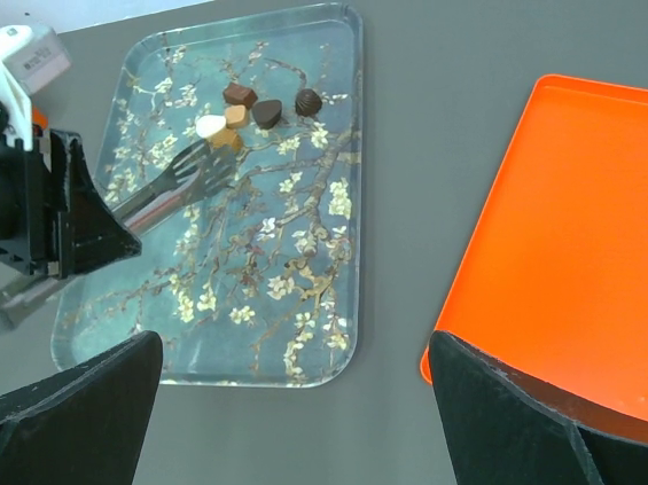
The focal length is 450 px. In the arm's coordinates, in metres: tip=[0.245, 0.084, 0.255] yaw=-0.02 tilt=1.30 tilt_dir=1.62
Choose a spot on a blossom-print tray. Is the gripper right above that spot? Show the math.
Blossom-print tray: at (244, 281)
Spot straight below the gripper: (368, 422)
Gap right in the image: about -0.111 m
Gap up in the image: about 0.132 m
Image right, in the arm's axes = (cos(yaw), sin(yaw)) = (cos(-0.02), sin(-0.02)) = (1.000, -0.020)
Image up, in the arm's axes = (-sin(yaw), cos(yaw)) = (0.020, 1.000)
Move = gap right * image right + gap up * image up = -0.111 * (1.000, -0.020) + 0.132 * (0.020, 1.000) = (-0.108, 0.134) m
Target = tip + move = (0.245, 0.084) + (-0.108, 0.134) = (0.137, 0.218) m
Distance to move = sqrt((-0.108)^2 + 0.134^2) = 0.172 m
Lined up (within 0.02 m)? 0.172 >= 0.02, so no
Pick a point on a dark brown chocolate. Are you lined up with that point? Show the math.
Dark brown chocolate: at (237, 94)
Spot straight below the gripper: (368, 422)
Gap right in the image: about -0.122 m
Gap up in the image: about 0.352 m
Image right, in the arm's axes = (cos(yaw), sin(yaw)) = (cos(-0.02), sin(-0.02)) = (1.000, -0.020)
Image up, in the arm's axes = (-sin(yaw), cos(yaw)) = (0.020, 1.000)
Move = gap right * image right + gap up * image up = -0.122 * (1.000, -0.020) + 0.352 * (0.020, 1.000) = (-0.115, 0.354) m
Target = tip + move = (0.245, 0.084) + (-0.115, 0.354) = (0.130, 0.438) m
Distance to move = sqrt((-0.115)^2 + 0.354^2) = 0.372 m
Lined up (within 0.02 m)? 0.372 >= 0.02, so no
